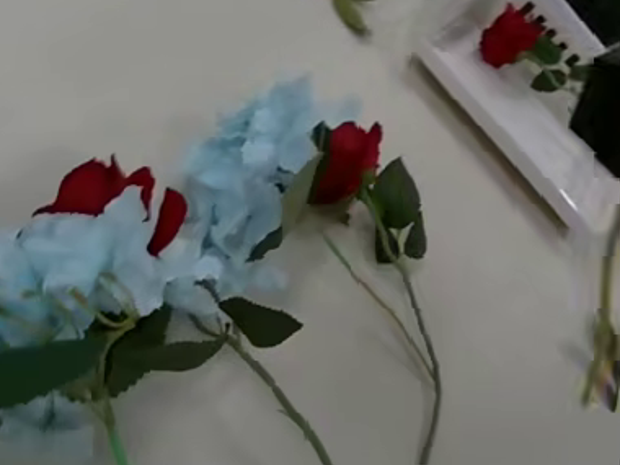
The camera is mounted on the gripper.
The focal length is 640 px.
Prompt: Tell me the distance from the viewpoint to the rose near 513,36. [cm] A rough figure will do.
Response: roughly 84 centimeters

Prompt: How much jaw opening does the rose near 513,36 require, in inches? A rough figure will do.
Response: roughly 3 inches

